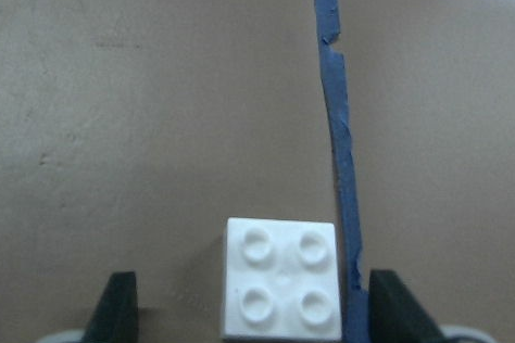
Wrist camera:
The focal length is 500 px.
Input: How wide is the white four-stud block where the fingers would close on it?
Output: roughly 3.2 centimetres
